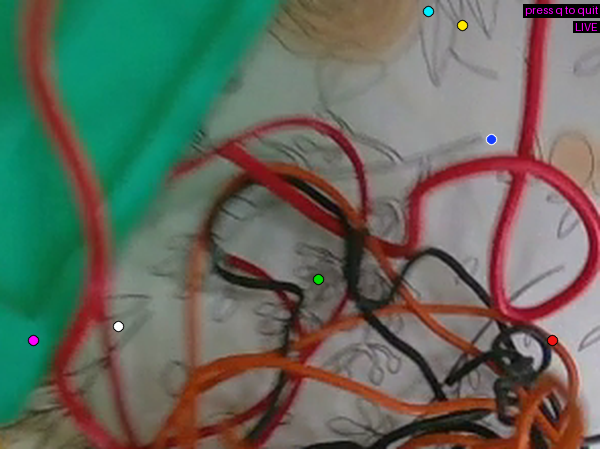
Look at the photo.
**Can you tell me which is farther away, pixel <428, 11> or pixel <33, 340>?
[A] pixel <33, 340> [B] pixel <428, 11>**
B

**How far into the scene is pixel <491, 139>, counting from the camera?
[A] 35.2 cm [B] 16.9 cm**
B

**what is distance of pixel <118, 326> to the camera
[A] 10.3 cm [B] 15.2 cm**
B

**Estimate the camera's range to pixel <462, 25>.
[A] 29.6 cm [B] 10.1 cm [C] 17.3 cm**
C

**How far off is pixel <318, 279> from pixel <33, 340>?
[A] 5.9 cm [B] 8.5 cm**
A

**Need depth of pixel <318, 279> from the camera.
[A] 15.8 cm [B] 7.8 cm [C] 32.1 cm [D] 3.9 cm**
A

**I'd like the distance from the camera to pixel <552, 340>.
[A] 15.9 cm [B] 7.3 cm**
A

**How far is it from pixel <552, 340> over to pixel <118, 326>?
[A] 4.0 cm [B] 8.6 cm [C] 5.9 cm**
B

